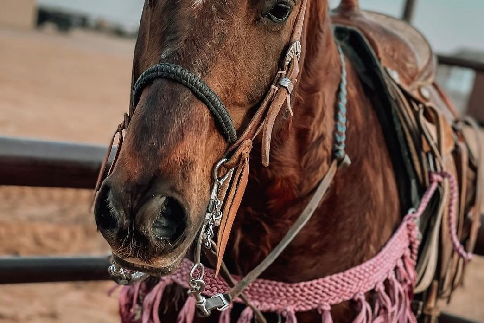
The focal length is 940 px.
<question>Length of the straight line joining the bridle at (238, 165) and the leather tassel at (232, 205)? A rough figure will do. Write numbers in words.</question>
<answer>six centimetres</answer>
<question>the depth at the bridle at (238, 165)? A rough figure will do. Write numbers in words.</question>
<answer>one hundred thirty centimetres</answer>
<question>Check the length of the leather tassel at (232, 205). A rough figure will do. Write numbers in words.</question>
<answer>nineteen centimetres</answer>
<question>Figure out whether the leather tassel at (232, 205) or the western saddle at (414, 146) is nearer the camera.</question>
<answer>the leather tassel</answer>
